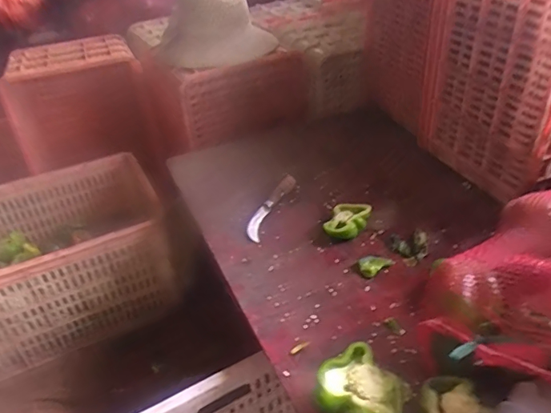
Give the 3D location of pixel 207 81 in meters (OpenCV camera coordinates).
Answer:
(-0.224, -0.409, 1.510)

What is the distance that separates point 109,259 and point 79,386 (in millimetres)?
317

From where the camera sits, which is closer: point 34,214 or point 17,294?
point 17,294

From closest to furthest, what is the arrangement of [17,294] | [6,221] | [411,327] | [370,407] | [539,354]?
[539,354] < [370,407] < [411,327] < [17,294] < [6,221]

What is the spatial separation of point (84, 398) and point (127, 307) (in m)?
0.240

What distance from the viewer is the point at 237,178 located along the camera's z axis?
1073mm

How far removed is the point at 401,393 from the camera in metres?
0.520

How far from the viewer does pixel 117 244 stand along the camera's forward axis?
1.116 m

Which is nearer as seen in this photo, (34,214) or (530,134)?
(530,134)

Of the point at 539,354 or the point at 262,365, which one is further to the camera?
the point at 262,365

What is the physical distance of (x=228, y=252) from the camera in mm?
844

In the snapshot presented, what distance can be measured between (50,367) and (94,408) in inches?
10.35

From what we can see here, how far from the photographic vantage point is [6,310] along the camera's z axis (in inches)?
44.51

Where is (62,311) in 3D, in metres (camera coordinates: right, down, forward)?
(-0.551, 0.273, 1.192)

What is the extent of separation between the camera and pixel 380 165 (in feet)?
3.527

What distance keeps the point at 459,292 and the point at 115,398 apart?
2.931 feet

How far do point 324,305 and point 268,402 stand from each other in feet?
0.708

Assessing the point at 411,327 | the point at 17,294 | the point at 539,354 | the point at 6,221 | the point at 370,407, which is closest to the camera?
the point at 539,354

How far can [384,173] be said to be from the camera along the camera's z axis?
1.039 meters

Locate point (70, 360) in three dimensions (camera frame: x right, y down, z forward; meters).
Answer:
(-0.544, 0.408, 1.220)

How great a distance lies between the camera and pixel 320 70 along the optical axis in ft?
4.570

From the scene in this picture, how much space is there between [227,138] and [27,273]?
72.5 cm

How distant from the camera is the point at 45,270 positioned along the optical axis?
111.9 centimetres
